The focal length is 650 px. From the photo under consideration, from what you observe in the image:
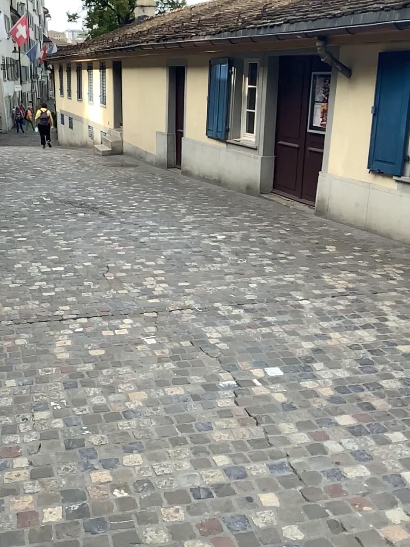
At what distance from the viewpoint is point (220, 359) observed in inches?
157

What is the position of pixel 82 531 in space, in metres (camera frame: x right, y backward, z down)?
(-0.46, -2.45, 0.98)

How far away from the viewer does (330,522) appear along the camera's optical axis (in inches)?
103

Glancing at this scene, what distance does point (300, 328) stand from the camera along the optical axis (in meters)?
4.54

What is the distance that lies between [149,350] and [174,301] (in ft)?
3.01

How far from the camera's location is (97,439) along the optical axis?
121 inches

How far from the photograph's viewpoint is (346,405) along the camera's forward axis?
11.6 ft

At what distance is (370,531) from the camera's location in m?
2.58

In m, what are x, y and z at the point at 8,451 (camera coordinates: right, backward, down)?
(-0.89, -2.93, 0.81)

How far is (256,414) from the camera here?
11.1 feet

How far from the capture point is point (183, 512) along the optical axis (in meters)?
2.61

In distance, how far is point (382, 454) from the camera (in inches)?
122

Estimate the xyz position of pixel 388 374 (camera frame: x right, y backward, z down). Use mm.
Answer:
(1081, -3900, 598)
